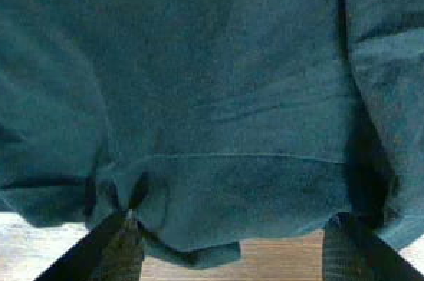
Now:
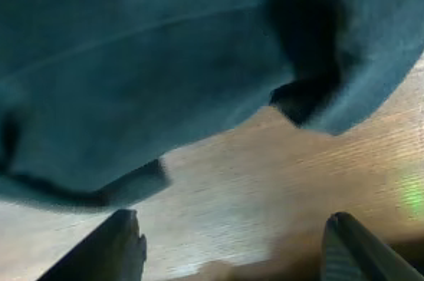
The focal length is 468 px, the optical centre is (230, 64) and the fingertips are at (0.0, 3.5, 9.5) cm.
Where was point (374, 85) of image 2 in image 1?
[402, 234]
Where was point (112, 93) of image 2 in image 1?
[231, 188]
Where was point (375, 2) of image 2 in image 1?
[416, 186]
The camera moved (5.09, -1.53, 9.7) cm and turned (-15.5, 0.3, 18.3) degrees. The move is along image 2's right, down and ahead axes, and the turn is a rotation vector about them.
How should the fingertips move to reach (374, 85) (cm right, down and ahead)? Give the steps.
In image 1: (402, 234)
Lens distortion: too large to triangulate
Depth by eye ≈ 13.8 cm
Right of the camera = (x − centre x) × depth / focal length = (374 − 230) × 13.8 / 468 = 4.2 cm
Down from the camera = (y − centre y) × depth / focal length = (85 − 64) × 13.8 / 468 = 0.6 cm
Offset = (right, down, depth) − fingertips = (4.2, 0.6, 13.8) − (0.0, 3.5, 9.5) = (4.2, -2.9, 4.3) cm
Between the fingers? no
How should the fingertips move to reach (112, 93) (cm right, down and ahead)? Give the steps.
In image 1: (231, 188)
Lens distortion: small
With the camera's turn undone = (231, 188) rotated by (15.5, -0.3, -18.3) degrees = (246, 55)
Disparity in x = 246 − 112 = 134 px
Pixels from centre = 246 − 230 = 16 px
Depth = (focal length × move right − pixels from centre × move ahead) / disparity = (468 × 5.09 − 16 × 9.7) / 134 = (2382.12 − 155.2) / 134 = 2226.92 / 134 = 16.6 cm
Right of the camera = (x − centre x) × depth / focal length = (112 − 230) × 16.6 / 468 = -4.2 cm
Down from the camera = (y − centre y) × depth / focal length = (93 − 64) × 16.6 / 468 = 1.0 cm
Offset = (right, down, depth) − fingertips = (-4.2, 1.0, 16.6) − (0.0, 3.5, 9.5) = (-4.2, -2.5, 7.1) cm
Between the fingers? no
